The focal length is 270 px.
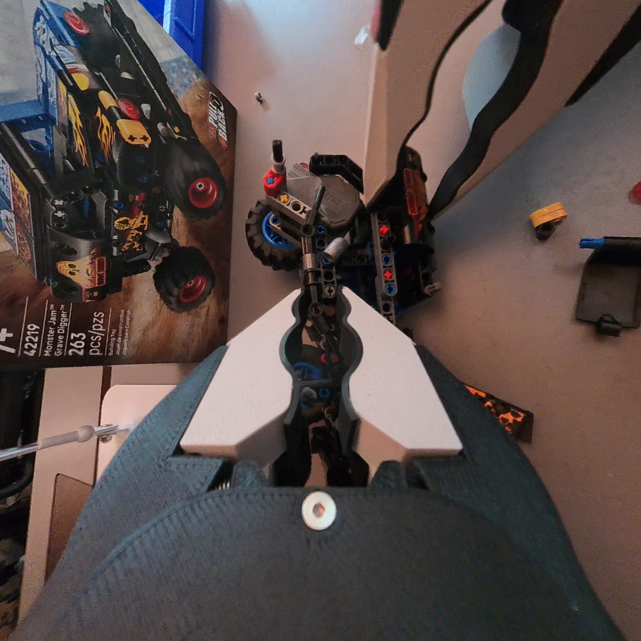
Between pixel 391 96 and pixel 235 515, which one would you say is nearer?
pixel 235 515

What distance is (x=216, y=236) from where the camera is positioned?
25.3 centimetres

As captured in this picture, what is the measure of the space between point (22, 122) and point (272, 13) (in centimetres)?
27.1

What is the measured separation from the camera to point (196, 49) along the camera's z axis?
11.87 inches

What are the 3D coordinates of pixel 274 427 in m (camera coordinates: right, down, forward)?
(-0.011, 0.027, 0.068)

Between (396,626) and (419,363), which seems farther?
(419,363)

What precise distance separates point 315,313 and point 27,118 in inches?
7.12

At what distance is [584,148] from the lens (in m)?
0.155

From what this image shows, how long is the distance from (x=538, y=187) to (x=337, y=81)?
185 mm

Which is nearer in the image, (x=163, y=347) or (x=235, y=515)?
(x=235, y=515)

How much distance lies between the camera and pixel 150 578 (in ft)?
0.136

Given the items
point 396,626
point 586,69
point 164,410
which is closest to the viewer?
point 396,626

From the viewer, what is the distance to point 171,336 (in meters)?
0.210

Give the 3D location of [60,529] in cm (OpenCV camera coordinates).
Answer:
(-33.4, 27.0, 35.2)

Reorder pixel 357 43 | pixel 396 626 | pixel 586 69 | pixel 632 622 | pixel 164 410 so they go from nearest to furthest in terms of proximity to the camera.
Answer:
pixel 396 626 → pixel 164 410 → pixel 586 69 → pixel 632 622 → pixel 357 43

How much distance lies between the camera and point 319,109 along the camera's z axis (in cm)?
24.1

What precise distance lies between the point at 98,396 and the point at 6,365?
26.2cm

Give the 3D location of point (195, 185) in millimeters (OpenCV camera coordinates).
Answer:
(-107, -115, 234)

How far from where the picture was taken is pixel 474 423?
6.8cm

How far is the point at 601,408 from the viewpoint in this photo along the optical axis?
0.461 feet

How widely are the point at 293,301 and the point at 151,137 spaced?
0.614ft

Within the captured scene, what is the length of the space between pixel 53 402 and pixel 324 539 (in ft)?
1.729

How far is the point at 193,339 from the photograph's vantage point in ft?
0.745
